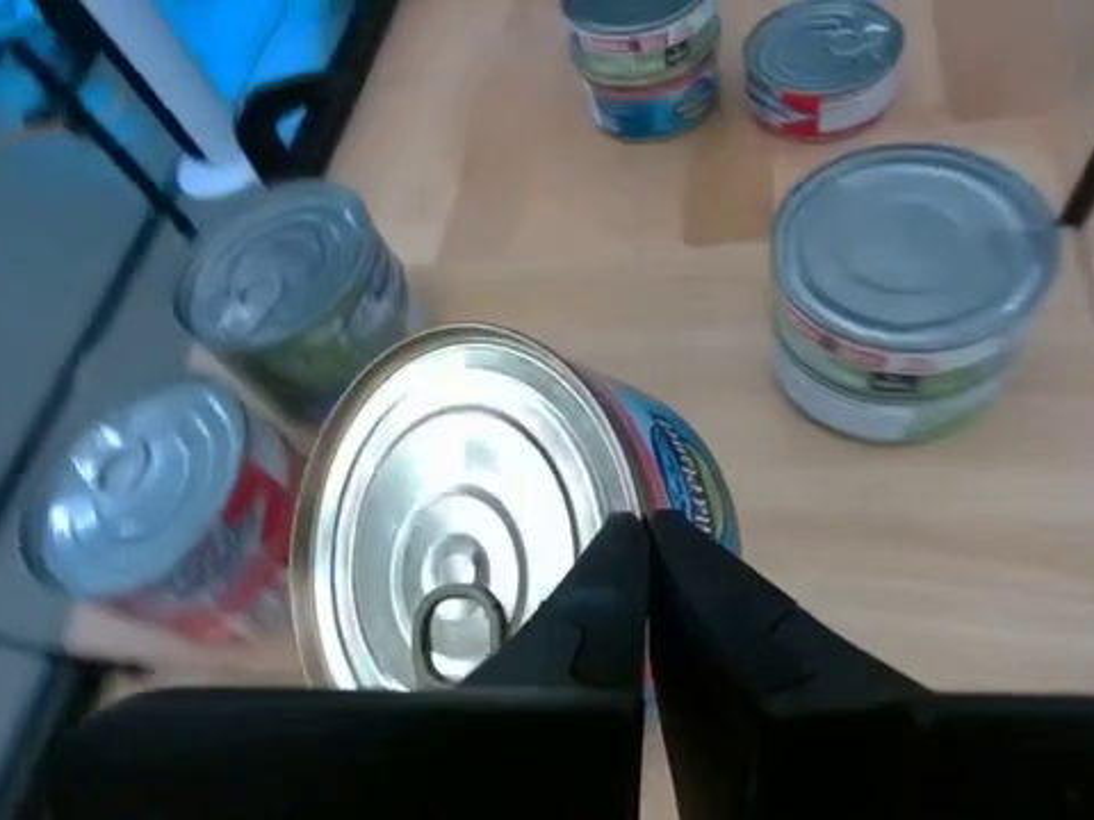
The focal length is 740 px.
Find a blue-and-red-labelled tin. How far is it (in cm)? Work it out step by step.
Location: (643, 112)
Edge pixels: (593, 113), (719, 94)
Size in pixels = sqrt((719 - 593)**2 + (113 - 94)**2) = 127 px
Real size ~ 7.4 cm
Distance = focal length * real size / size in pixels = 740 * 7.4 / 127 = 43.1 cm
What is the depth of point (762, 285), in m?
0.315
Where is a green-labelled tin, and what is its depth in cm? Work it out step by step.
Location: (292, 299)
Edge pixels: (226, 361), (371, 220)
Size in pixels = sqrt((371 - 226)**2 + (361 - 220)**2) = 202 px
Real size ~ 7.7 cm
Distance = focal length * real size / size in pixels = 740 * 7.7 / 202 = 28.2 cm
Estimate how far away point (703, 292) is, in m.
0.320
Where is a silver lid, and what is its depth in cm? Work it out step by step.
Location: (917, 238)
Edge pixels: (773, 248), (1058, 248)
Size in pixels = 1058 - 773 = 285 px
Real size ~ 8.4 cm
Distance = focal length * real size / size in pixels = 740 * 8.4 / 285 = 21.8 cm
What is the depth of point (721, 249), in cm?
33.1
